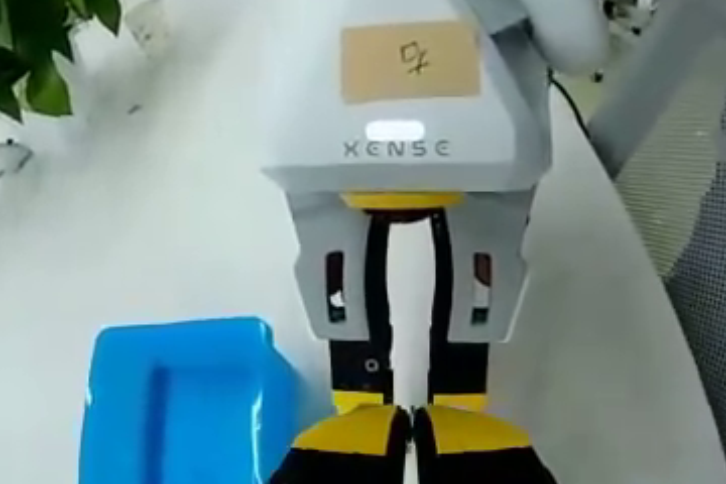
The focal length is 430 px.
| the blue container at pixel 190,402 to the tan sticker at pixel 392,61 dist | 24.6 cm |
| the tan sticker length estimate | 2.5 cm |
